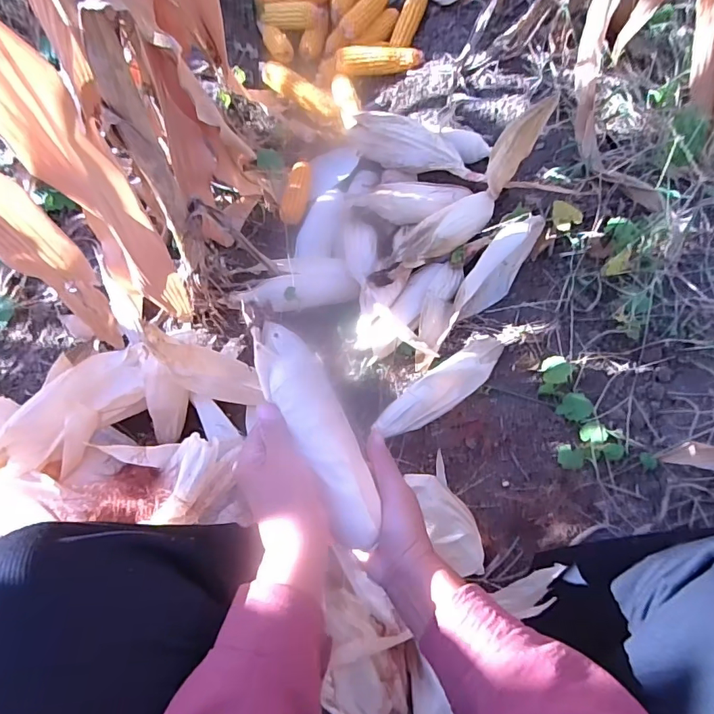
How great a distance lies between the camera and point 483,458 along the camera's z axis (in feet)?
2.320

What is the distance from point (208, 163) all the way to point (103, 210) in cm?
17.9

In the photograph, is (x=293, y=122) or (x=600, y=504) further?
(x=293, y=122)

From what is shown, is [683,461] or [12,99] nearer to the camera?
[12,99]

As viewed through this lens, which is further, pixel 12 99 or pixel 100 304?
pixel 100 304

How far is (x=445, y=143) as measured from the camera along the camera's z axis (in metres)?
0.820

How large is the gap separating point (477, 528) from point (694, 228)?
0.586 metres

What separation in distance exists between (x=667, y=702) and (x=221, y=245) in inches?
31.28

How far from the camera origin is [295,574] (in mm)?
335

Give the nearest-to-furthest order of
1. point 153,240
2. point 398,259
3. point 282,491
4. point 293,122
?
point 282,491 → point 153,240 → point 398,259 → point 293,122

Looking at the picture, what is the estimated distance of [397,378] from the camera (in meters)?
0.805

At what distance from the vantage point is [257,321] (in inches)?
15.58

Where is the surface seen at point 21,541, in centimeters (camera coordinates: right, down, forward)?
(-21.7, 12.0, 30.4)

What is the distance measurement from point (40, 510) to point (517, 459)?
626 millimetres

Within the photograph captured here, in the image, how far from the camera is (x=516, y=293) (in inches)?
30.68

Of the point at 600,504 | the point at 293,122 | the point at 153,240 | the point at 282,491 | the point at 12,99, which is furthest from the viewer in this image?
the point at 293,122

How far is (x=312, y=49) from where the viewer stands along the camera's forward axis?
3.445 feet

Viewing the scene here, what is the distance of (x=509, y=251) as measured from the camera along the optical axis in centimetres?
75.8

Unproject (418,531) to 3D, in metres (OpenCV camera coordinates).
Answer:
(0.052, 0.147, 0.396)

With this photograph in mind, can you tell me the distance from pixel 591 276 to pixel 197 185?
610 millimetres

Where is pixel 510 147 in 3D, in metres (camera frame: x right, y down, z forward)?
(0.228, -0.311, 0.694)

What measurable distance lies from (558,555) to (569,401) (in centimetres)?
22.3

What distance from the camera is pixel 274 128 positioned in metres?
0.968
